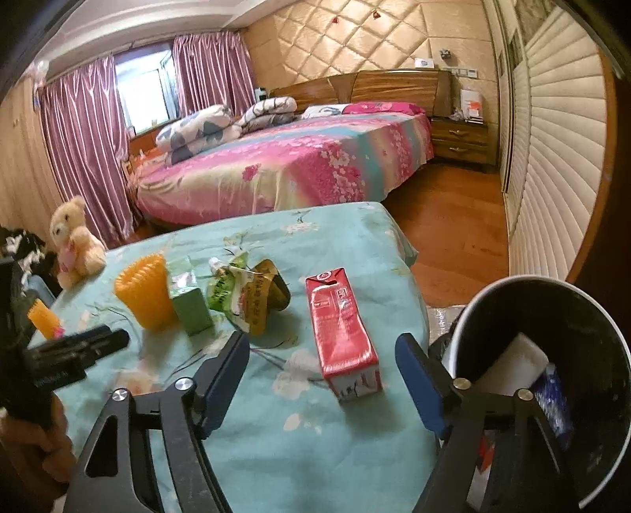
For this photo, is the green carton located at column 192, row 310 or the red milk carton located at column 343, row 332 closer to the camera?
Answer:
The red milk carton.
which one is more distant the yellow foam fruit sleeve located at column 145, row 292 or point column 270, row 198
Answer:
Point column 270, row 198.
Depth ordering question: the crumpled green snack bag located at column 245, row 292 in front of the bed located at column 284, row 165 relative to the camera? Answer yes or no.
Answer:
Yes.
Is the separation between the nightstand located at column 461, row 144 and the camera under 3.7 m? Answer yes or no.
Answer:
Yes.
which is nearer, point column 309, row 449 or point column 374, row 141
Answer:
Point column 309, row 449.
